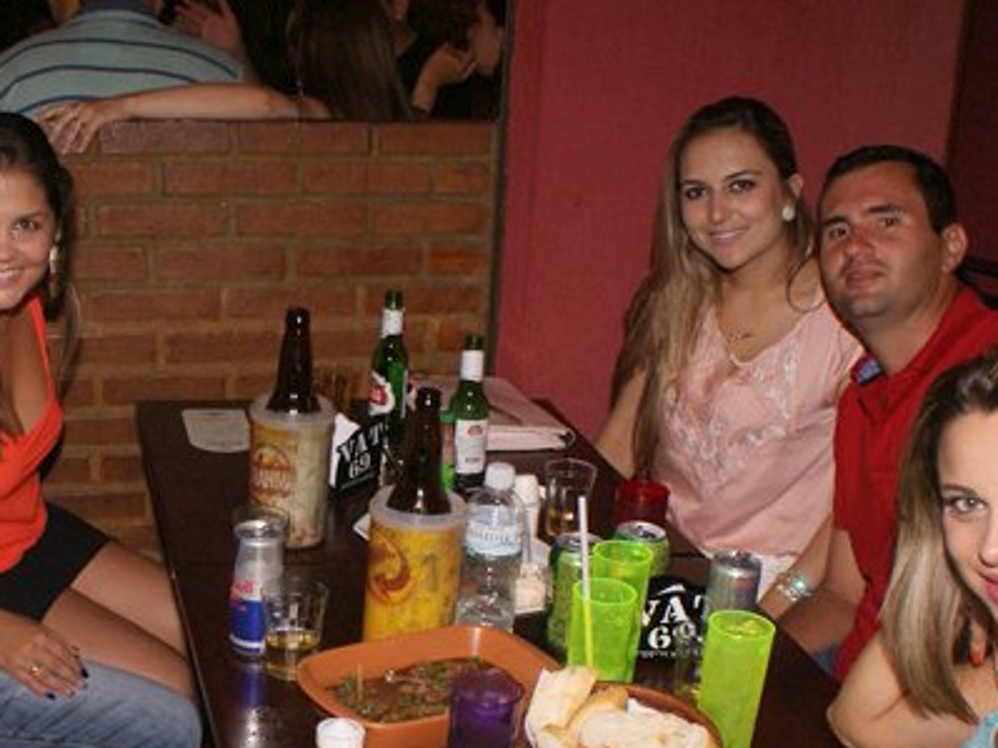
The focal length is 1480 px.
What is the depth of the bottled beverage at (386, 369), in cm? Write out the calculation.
Endpoints: (392, 289), (385, 450)
Physical span ≈ 25.2 cm
Span in the image = √((392 - 385)² + (450 - 289)²) = 161 px
Depth = focal length × physical span / span in the image = 1480 × 25.2 / 161 = 231.7 cm
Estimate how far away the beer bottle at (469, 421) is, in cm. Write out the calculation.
Endpoints: (469, 336), (468, 489)
Physical span ≈ 21.5 cm
Span in the image = √((469 - 468)² + (489 - 336)²) = 153 px
Depth = focal length × physical span / span in the image = 1480 × 21.5 / 153 = 208.0 cm
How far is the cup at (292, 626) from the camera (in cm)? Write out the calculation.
Endpoints: (303, 572), (288, 682)
Physical span ≈ 11.8 cm
Span in the image = √((303 - 288)² + (682 - 572)²) = 111 px
Depth = focal length × physical span / span in the image = 1480 × 11.8 / 111 = 157.3 cm
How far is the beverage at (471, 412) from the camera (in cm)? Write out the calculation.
Endpoints: (468, 335), (468, 489)
Physical span ≈ 21.6 cm
Span in the image = 489 - 335 = 154 px
Depth = focal length × physical span / span in the image = 1480 × 21.6 / 154 = 207.6 cm
